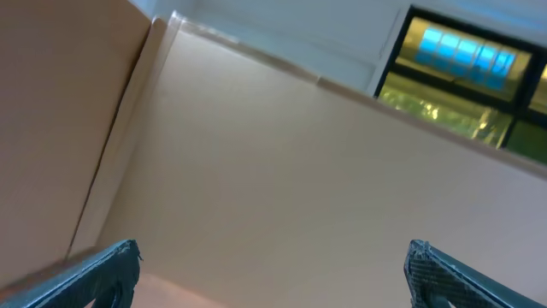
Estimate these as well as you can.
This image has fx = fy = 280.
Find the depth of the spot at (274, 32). Around 269.8 centimeters.
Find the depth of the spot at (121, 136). Around 76.9 centimeters.
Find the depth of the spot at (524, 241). Around 76.8 centimeters.
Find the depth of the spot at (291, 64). Around 76.2 centimeters.
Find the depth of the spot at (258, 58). Around 77.3 centimeters.
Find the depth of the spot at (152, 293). Around 82.2 centimeters.
